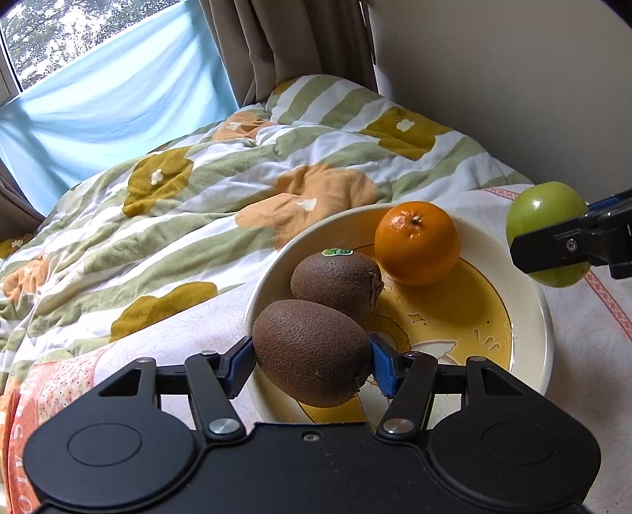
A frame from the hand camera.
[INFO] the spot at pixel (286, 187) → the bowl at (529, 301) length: 543 mm
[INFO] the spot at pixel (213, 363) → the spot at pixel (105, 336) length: 530 mm
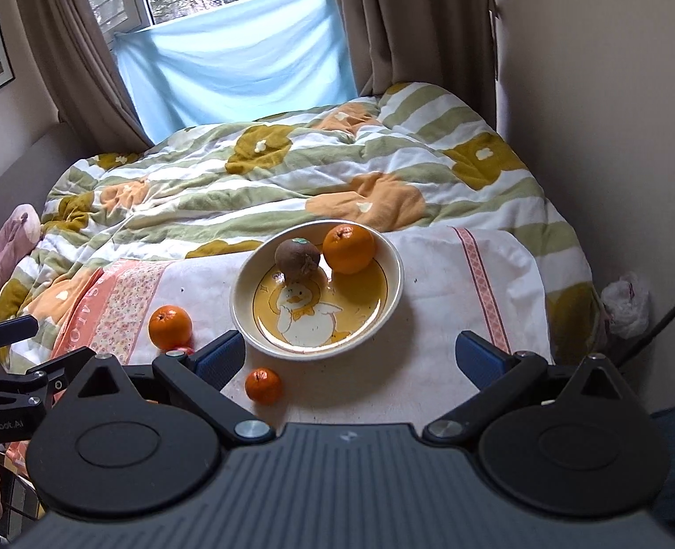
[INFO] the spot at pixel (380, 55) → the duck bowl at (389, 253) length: 972 mm
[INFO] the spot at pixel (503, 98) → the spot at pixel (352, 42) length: 649 mm
